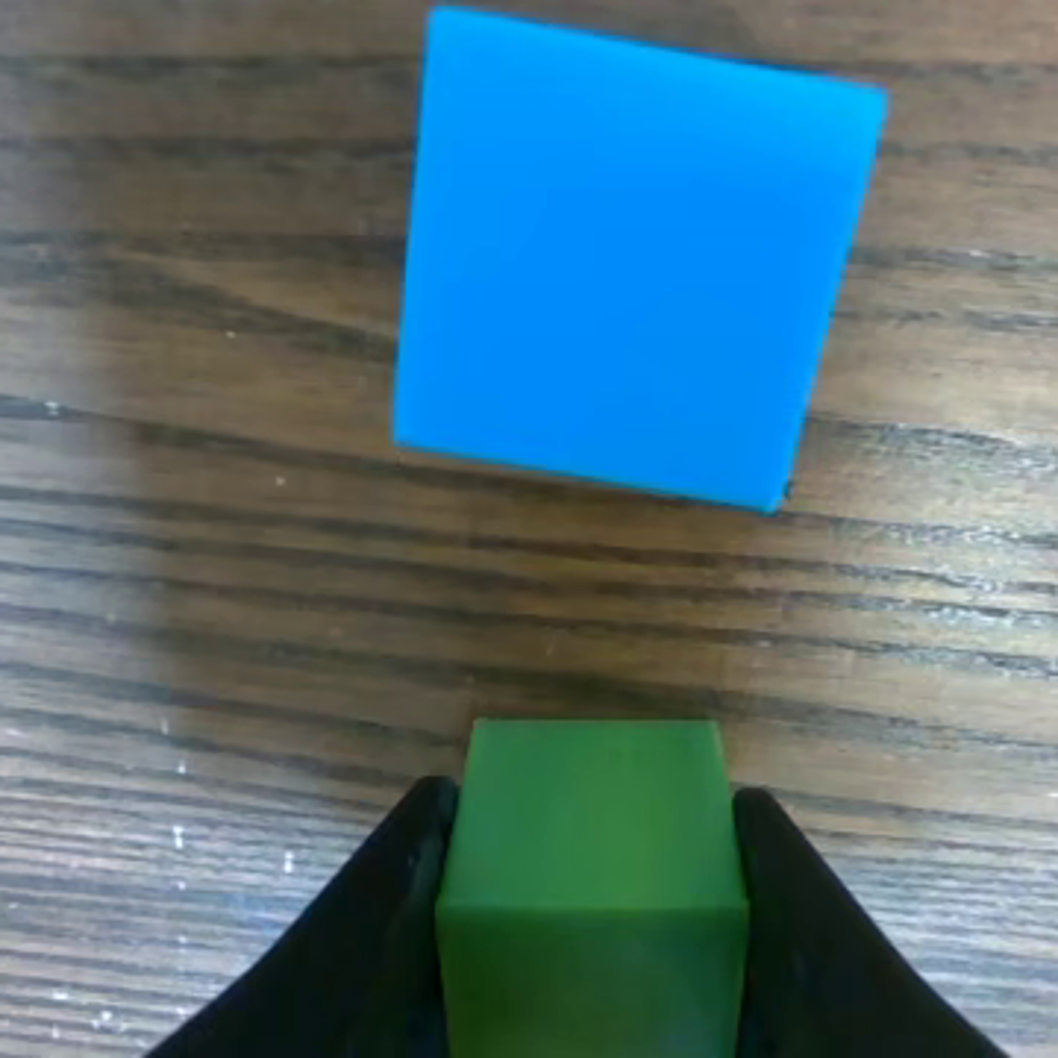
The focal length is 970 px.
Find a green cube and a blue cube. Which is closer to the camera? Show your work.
Green cube: at (589, 900), depth ≈ 7.7 cm
Blue cube: at (642, 174), depth ≈ 5.5 cm
Comparison: 5.5 < 7.7
Closer: blue cube
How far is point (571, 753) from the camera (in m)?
0.095
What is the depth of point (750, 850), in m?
0.080
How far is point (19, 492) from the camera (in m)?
0.095
